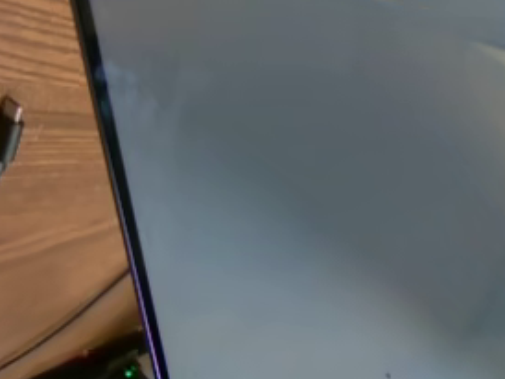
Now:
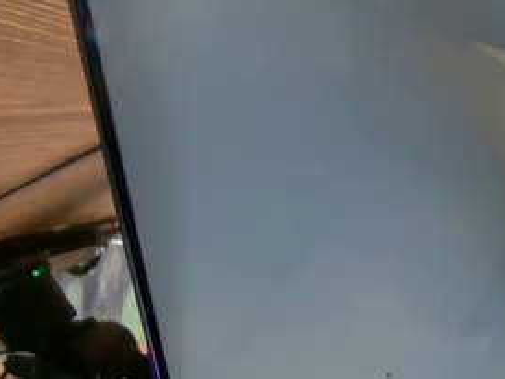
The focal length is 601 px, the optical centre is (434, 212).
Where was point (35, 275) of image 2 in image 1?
[128, 375]
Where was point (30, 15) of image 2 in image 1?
[60, 151]
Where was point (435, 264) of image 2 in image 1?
[363, 340]
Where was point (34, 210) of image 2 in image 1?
[114, 317]
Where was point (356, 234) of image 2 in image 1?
[284, 329]
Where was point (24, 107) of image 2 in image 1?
[79, 229]
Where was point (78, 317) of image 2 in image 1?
out of view
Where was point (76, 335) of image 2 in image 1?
out of view
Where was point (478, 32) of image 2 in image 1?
moved
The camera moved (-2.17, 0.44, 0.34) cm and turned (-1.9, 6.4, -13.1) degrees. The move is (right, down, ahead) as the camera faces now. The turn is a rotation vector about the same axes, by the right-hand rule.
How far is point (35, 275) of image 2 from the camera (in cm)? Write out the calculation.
Match in image 1: (128, 375)
Lens distortion: too large to triangulate
Estimated depth ≈ 53.5 cm
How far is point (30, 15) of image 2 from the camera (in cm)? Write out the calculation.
Match in image 1: (60, 151)
Lens distortion: too large to triangulate
Estimated depth ≈ 27.2 cm
